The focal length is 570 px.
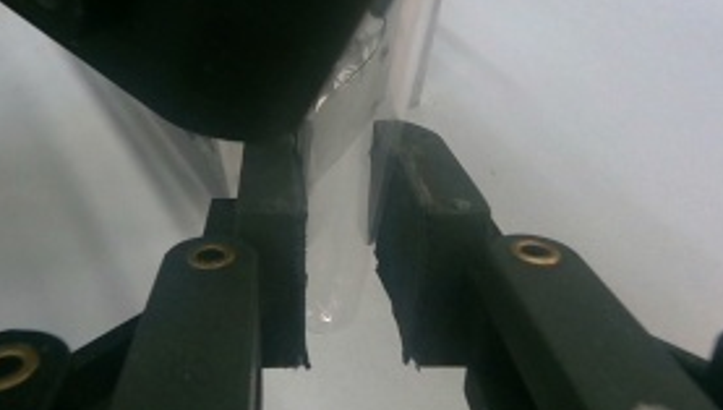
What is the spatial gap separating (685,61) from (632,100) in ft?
0.136

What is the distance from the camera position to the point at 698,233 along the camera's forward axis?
234 mm

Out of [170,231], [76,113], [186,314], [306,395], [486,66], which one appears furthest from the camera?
[486,66]

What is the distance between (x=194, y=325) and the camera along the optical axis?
6.0 centimetres

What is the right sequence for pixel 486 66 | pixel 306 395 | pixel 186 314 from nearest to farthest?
pixel 186 314 < pixel 306 395 < pixel 486 66

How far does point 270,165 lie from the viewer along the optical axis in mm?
87

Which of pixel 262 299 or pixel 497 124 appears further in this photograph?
pixel 497 124

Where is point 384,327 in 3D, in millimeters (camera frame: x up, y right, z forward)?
(-43, 8, 206)

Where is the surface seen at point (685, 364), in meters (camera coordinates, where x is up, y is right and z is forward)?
(-0.018, 0.037, 0.072)

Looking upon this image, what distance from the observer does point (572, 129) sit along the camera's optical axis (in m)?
0.261

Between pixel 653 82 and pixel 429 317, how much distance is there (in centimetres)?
24.5

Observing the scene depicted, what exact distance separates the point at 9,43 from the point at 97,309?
171 millimetres

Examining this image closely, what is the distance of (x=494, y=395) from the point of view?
0.078 meters

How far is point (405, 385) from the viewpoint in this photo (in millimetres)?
196

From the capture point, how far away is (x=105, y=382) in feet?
0.215

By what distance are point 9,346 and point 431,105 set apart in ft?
0.745

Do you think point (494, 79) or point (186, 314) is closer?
point (186, 314)

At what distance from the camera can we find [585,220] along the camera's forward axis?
235 millimetres

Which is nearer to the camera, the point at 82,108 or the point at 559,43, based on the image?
the point at 82,108

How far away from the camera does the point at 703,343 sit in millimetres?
210

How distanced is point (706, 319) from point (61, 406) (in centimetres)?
22.0

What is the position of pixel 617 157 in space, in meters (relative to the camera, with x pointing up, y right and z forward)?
(0.020, 0.108, 0.254)

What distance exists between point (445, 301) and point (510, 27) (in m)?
0.248
